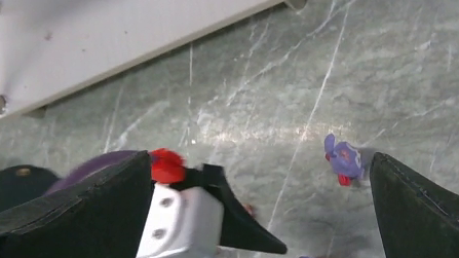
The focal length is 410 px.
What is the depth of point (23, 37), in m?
0.599
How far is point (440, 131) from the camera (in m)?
0.418
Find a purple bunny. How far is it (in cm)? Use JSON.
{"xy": [343, 156], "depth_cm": 39.6}
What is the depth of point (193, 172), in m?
0.251
